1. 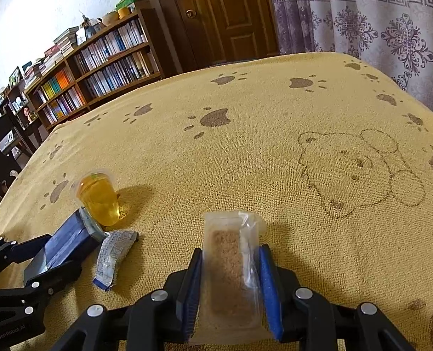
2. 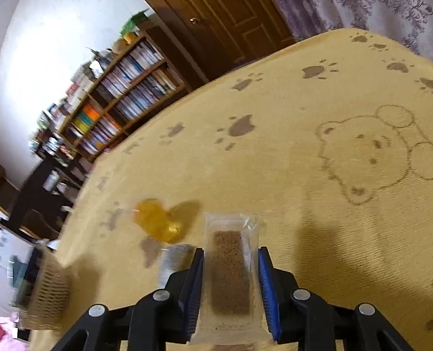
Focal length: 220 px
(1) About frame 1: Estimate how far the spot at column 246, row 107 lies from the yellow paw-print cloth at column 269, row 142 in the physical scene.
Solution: I get 8.2 cm.
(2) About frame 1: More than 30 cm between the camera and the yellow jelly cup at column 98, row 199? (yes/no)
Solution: no
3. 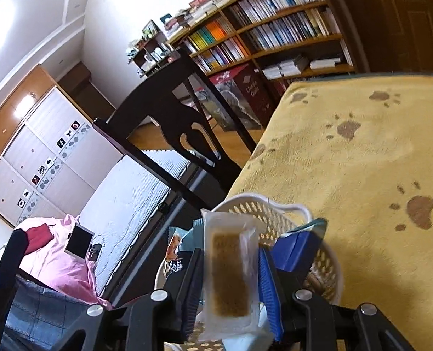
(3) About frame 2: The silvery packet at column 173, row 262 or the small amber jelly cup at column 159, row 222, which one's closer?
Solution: Closer: the silvery packet
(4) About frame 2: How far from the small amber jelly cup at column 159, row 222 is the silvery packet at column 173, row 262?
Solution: That's roughly 5.4 cm.
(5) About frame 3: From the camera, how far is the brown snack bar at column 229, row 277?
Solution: Close to 10.6 cm.
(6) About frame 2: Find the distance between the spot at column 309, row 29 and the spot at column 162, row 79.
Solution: Close to 111.5 cm.
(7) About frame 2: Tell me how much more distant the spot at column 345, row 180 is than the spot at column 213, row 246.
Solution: Roughly 2.4 cm.
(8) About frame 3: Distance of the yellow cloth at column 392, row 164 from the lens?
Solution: That's 21.4 cm.
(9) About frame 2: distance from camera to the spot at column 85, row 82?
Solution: About 154.9 cm.
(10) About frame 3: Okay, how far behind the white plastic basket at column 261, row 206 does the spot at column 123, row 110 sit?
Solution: The spot at column 123, row 110 is 38.7 cm farther back.
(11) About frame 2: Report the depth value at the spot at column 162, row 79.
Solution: Close to 156.2 cm.
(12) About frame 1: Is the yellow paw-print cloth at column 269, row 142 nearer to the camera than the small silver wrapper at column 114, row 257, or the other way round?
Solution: The small silver wrapper, I think.
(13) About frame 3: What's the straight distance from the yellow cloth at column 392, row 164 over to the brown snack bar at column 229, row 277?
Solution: Best guess: 25.6 cm.
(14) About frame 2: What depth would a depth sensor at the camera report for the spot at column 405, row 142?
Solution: About 12.5 cm from the camera.
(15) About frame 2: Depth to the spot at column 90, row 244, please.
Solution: Its depth is about 32.8 cm.
